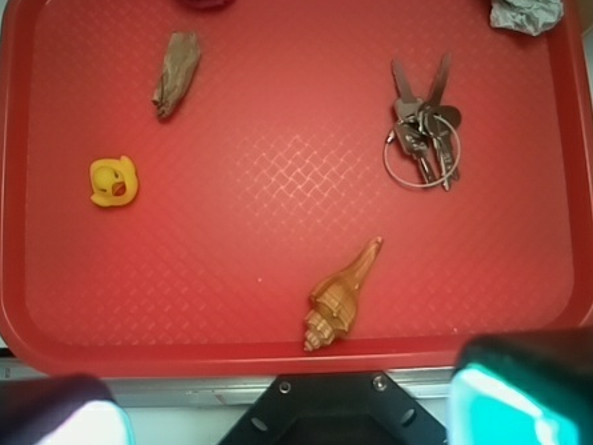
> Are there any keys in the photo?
Yes, there are keys on a metal ring.
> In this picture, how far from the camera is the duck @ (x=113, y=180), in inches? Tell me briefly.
11.1 in or so.
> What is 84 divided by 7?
12
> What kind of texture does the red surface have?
A woven, crisscross pattern
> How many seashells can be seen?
There is one seashell.
